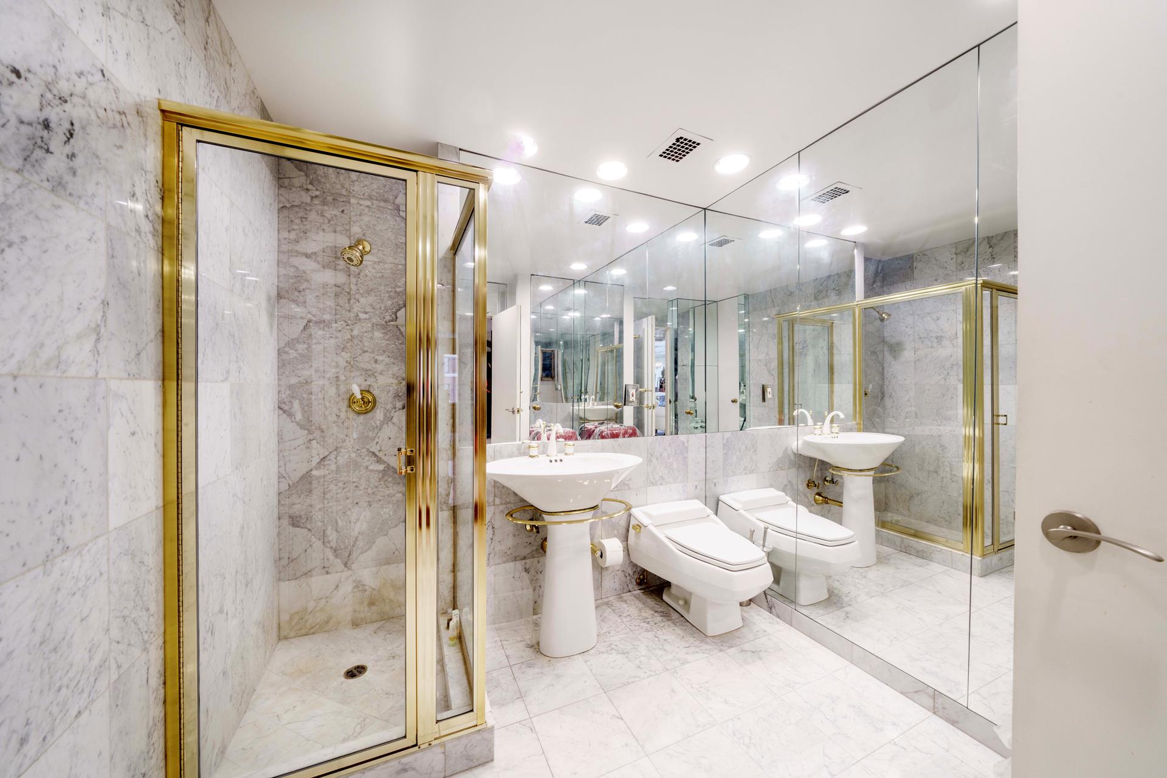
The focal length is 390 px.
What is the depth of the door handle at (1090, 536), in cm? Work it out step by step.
Opposite edges: (1042, 521), (1163, 561)
Actual span ≈ 20.6 cm
Span in pixels = √((1163 - 1042)² + (561 - 521)²) = 127 px
Depth = focal length × actual span / span in pixels = 390 × 20.6 / 127 = 63.3 cm
